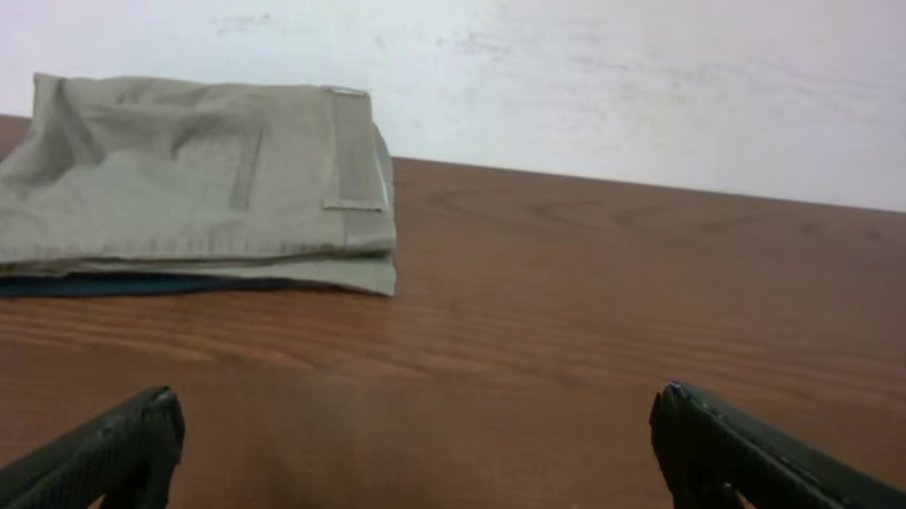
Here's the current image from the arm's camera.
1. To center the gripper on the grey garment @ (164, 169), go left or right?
Left, as far as I can tell.
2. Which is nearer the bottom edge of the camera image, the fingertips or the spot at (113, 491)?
The spot at (113, 491) is nearer the bottom of the camera image than the fingertips.
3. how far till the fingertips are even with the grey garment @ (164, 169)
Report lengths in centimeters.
Roughly 28.0 cm.
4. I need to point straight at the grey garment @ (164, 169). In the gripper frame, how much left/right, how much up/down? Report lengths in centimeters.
Shift 18.8 cm to the left and 4.7 cm down.
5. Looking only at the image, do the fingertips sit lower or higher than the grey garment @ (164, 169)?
The fingertips are lower in the image.
